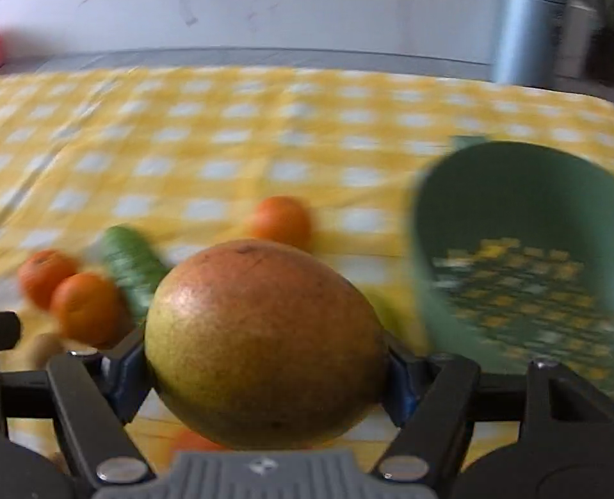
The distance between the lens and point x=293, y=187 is 40 cm.
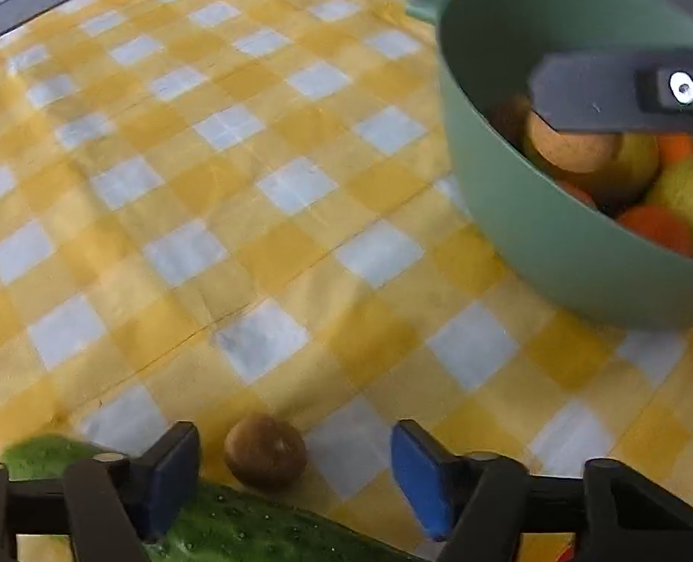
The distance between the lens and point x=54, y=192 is 25 cm.
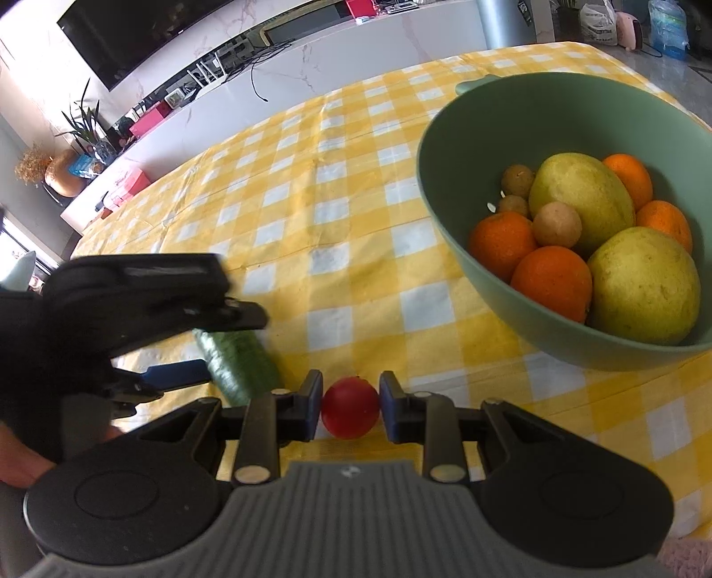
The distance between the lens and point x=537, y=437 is 7 cm.
